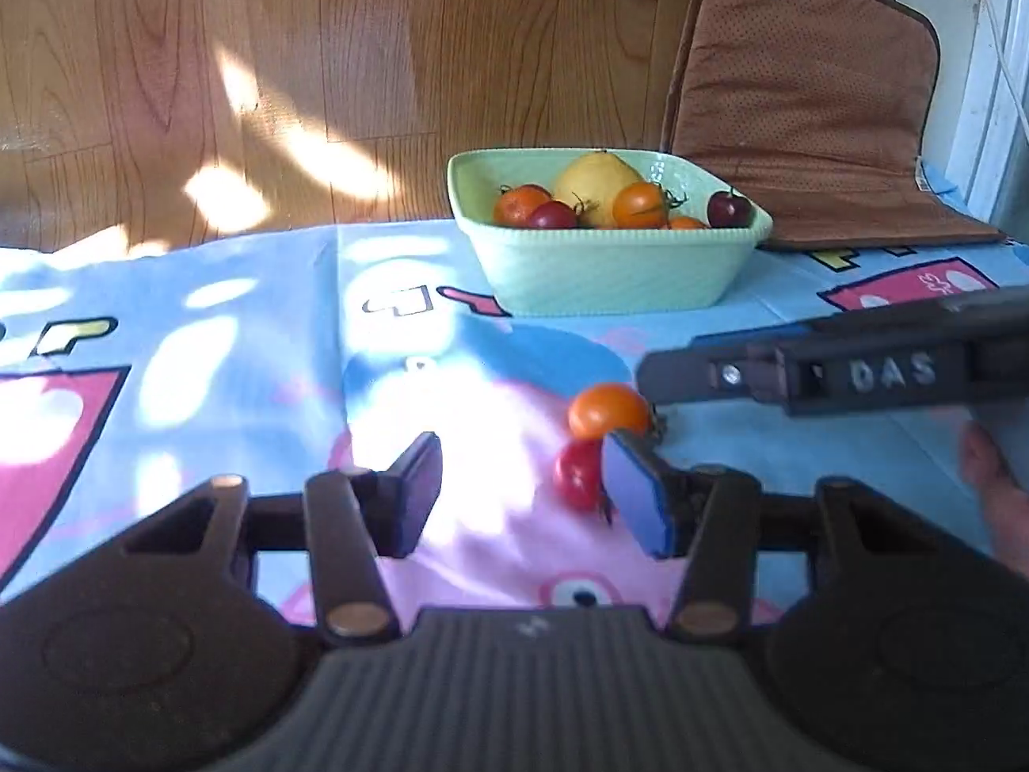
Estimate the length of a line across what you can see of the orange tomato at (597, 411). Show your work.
Actual size ≈ 3.1 cm
Opposite edges: (567, 414), (649, 407)
Apparent size = √((649 − 567)² + (414 − 407)²) = 82 px
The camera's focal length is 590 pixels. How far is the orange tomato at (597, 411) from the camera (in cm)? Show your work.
Distance = focal length × actual size ÷ apparent size = 590 × 3.1 ÷ 82 = 22.3 cm
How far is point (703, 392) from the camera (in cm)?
18.0
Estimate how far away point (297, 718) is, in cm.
4.1
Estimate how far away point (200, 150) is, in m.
0.39
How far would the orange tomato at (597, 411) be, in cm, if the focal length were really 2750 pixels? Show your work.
Distance = focal length × actual size ÷ apparent size = 2750 × 3.1 ÷ 82 = 104.0 cm
